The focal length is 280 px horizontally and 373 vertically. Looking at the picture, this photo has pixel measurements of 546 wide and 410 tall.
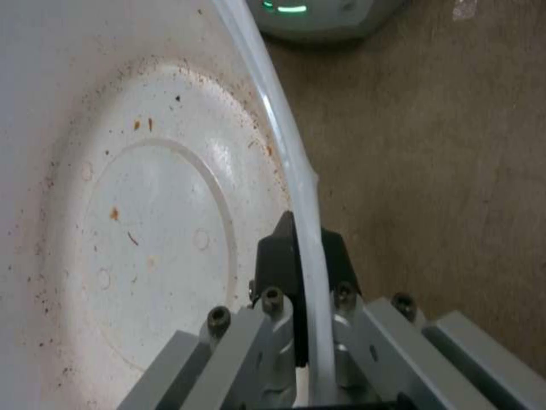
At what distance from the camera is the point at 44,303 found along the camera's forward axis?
17.7 cm

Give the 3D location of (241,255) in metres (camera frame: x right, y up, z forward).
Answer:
(-0.020, -0.022, 0.165)

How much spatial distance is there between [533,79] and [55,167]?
0.794 m

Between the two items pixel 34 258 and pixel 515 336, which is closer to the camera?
pixel 34 258

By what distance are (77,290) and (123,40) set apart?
0.409 feet

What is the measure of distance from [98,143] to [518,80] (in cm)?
75.4

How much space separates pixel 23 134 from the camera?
16.4 centimetres

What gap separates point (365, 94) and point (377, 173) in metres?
0.151

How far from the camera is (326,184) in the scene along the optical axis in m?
0.742

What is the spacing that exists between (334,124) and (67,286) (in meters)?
0.645

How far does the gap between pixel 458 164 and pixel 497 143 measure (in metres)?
0.078

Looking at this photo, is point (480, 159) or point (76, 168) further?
point (480, 159)

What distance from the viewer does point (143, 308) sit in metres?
0.174

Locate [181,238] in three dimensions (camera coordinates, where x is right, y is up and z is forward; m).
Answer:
(-0.058, -0.015, 0.170)

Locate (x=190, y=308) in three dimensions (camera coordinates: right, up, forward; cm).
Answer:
(-5.2, -4.7, 16.9)

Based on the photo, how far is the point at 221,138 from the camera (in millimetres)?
167

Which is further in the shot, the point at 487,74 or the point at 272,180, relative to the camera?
the point at 487,74

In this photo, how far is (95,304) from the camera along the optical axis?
18.1cm

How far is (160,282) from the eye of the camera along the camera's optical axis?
0.172 meters

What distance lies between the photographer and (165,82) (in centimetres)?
17.1

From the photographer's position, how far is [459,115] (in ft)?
2.022
